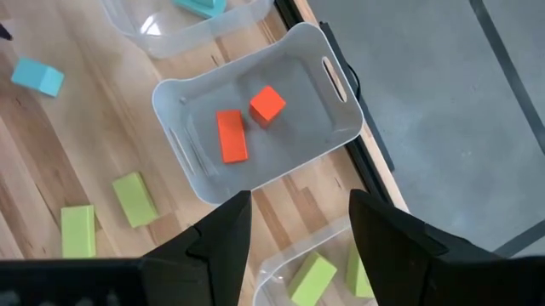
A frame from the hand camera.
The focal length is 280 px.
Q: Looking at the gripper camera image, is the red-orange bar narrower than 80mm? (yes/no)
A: Yes.
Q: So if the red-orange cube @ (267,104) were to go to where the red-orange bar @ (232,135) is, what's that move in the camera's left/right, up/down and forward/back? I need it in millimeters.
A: 44mm to the left / 34mm down / 22mm forward.
